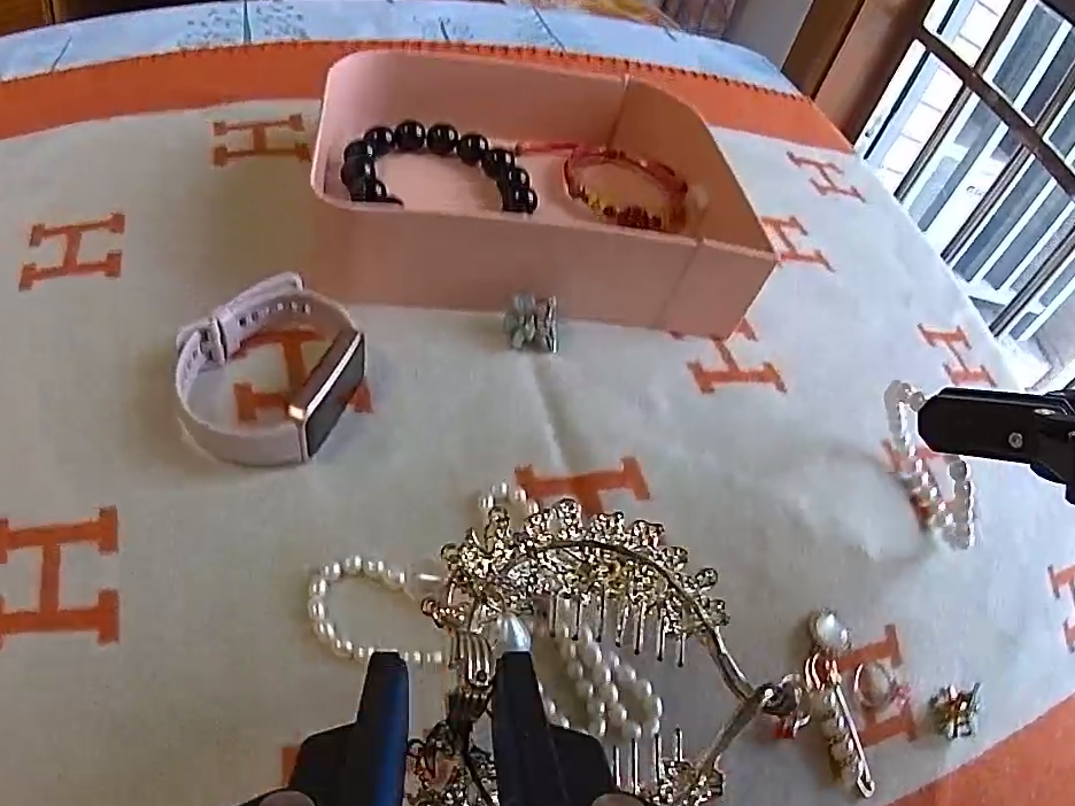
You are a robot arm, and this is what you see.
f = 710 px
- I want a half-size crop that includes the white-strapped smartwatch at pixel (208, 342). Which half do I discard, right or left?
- Right.
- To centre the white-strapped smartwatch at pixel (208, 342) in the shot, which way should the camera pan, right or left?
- Left.
